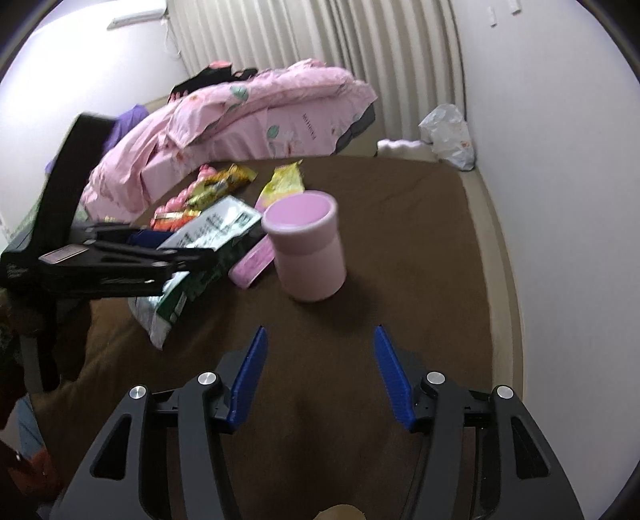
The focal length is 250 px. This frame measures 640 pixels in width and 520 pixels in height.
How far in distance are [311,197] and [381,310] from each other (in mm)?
93

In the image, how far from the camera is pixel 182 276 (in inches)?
6.81

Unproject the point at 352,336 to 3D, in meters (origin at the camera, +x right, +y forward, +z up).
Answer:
(0.021, 0.160, -0.045)

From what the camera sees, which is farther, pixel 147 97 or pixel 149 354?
pixel 147 97

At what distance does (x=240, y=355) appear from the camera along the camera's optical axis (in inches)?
3.55

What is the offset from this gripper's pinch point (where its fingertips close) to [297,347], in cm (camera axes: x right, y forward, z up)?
(-1.6, 3.0, -1.6)

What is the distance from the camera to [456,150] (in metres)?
1.26

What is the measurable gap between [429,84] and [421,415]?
2169 millimetres

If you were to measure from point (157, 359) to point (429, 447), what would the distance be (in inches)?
7.90

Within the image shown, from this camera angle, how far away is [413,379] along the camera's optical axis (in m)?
0.08

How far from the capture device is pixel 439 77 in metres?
1.32

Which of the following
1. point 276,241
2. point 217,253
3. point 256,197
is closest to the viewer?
point 276,241

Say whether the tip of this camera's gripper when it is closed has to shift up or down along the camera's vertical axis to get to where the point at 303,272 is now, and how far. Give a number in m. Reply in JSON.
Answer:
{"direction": "up", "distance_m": 0.034}

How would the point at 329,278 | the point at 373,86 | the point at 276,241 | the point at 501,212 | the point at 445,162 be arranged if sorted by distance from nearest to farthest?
the point at 276,241
the point at 329,278
the point at 501,212
the point at 445,162
the point at 373,86

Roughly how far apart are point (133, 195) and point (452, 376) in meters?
0.90

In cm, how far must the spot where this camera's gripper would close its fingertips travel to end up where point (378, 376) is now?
4.5

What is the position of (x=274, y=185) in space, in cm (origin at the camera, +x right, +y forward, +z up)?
(-5.9, 30.5, 10.9)

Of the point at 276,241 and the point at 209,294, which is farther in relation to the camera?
the point at 209,294

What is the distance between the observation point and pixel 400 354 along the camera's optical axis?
0.09 metres

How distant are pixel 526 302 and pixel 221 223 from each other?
818mm

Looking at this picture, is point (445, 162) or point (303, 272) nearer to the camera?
point (303, 272)

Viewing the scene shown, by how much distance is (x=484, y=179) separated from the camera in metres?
1.11

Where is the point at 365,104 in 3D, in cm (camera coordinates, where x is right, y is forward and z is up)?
(25.9, 118.9, 95.3)

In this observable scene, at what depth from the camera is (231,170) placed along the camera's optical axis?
13.49 inches

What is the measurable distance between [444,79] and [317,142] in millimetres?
1543

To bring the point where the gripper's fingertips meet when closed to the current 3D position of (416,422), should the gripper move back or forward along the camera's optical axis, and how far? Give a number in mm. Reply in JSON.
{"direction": "back", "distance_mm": 69}

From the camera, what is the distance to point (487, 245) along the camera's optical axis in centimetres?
86.3
